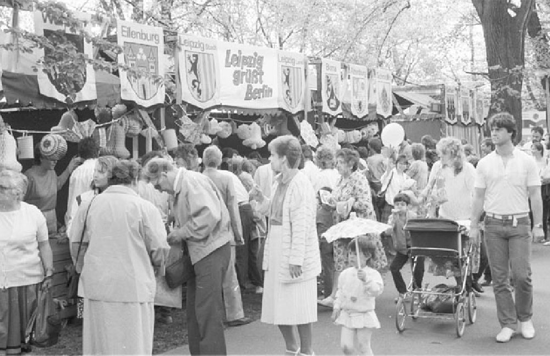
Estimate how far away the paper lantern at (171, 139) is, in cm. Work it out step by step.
Edge pixels: (167, 128), (172, 149)
Real size: about 30.2 cm
Size in the image = sqrt((172 - 167)^2 + (149 - 128)^2) = 22 px
Focal length: about 750 px
Distance from the camera = focal length * real size / size in the image = 750 * 30.2 / 22 = 1029.5 cm
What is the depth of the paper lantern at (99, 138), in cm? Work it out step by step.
Edge pixels: (100, 127), (100, 147)
Real size: about 27.6 cm
Size in the image = 147 - 127 = 20 px
Distance from the camera = focal length * real size / size in the image = 750 * 27.6 / 20 = 1035.0 cm
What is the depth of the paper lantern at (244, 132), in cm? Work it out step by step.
Edge pixels: (243, 123), (243, 139)
Real size: about 30.3 cm
Size in the image = 139 - 123 = 16 px
Distance from the camera = focal length * real size / size in the image = 750 * 30.3 / 16 = 1420.3 cm
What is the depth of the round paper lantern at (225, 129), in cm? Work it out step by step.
Edge pixels: (224, 121), (224, 138)
Real size: about 30.6 cm
Size in the image = 138 - 121 = 17 px
Distance from the camera = focal length * real size / size in the image = 750 * 30.6 / 17 = 1350.0 cm
